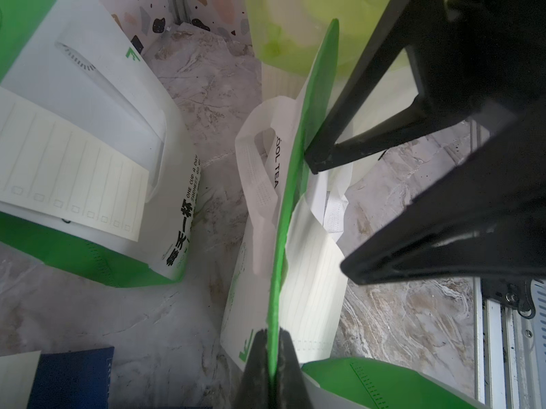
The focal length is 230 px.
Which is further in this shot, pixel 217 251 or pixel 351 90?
pixel 217 251

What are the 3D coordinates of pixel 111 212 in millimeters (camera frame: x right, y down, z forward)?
(-130, 7, 185)

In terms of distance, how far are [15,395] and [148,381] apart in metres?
0.152

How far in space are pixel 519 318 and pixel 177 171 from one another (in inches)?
21.68

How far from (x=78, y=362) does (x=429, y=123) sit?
1.123 ft

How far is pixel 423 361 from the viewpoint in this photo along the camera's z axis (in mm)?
314

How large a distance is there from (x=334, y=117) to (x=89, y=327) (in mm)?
371

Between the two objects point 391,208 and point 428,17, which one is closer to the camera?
point 428,17

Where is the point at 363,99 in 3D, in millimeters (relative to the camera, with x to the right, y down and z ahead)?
(41, -44, 106)

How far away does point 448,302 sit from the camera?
1.157 feet

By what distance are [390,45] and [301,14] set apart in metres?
0.114

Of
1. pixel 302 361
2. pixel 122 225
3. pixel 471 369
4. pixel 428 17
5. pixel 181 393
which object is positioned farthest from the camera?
pixel 471 369

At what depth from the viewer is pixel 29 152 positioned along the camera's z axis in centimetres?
14.8

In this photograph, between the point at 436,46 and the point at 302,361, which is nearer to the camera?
the point at 436,46

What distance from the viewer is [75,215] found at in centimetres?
16.0

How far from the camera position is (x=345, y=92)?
4.17 inches

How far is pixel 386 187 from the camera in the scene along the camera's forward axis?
0.426 meters

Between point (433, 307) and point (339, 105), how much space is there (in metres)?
0.375

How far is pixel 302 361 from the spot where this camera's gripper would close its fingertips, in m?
0.043

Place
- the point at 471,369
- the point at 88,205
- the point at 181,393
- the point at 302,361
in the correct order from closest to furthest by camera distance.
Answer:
1. the point at 302,361
2. the point at 88,205
3. the point at 181,393
4. the point at 471,369

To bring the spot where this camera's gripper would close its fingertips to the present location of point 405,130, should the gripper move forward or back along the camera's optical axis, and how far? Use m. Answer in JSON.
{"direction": "forward", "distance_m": 0.028}

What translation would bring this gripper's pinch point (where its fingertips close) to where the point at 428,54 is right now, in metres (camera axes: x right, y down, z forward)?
(0.064, -0.112, 0.003)

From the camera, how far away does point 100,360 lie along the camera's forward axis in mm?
255

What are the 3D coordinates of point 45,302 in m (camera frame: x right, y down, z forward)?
(-0.299, 0.120, 0.299)

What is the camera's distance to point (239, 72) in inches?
20.22

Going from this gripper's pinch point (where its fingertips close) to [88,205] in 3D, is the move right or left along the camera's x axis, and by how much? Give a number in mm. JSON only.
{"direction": "left", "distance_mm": 137}

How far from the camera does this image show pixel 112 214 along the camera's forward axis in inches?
7.25
